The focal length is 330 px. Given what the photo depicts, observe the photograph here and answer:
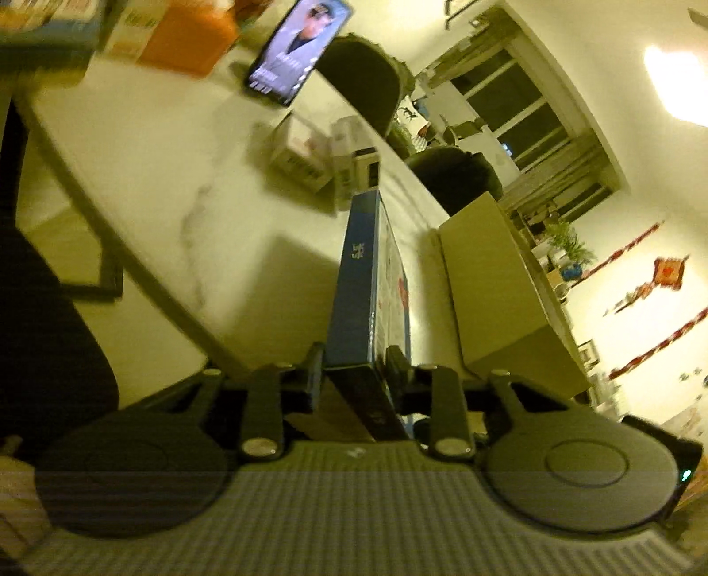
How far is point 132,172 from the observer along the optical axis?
6.56 inches

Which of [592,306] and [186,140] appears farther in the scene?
[592,306]

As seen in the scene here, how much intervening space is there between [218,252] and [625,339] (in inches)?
124.34

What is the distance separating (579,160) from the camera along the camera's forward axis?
4.08 m

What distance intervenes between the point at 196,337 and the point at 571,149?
5581 mm

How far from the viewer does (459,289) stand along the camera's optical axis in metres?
0.44

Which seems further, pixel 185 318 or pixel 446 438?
pixel 185 318

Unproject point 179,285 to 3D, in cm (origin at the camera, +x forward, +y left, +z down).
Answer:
(16.1, 9.7, 0.7)

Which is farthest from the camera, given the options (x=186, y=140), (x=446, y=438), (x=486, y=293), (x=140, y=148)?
(x=486, y=293)

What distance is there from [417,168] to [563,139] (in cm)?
471.1

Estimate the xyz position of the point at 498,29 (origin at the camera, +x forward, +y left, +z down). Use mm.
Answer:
(3367, -2003, -3442)

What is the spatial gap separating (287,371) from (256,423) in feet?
0.10

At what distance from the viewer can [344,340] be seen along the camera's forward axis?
128 millimetres

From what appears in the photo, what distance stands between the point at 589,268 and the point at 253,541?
13.350 feet

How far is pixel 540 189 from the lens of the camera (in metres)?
4.52

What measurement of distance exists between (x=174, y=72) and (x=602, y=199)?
512.6 centimetres

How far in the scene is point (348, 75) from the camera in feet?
3.71

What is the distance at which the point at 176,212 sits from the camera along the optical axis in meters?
0.18

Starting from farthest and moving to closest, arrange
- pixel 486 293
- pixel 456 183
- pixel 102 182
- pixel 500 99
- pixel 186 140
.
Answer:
pixel 500 99
pixel 456 183
pixel 486 293
pixel 186 140
pixel 102 182

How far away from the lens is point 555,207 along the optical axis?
450.8cm

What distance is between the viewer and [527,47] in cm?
350.7

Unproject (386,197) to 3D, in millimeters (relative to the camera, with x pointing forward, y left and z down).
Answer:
(460, -42, -108)

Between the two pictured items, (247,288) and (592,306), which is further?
(592,306)
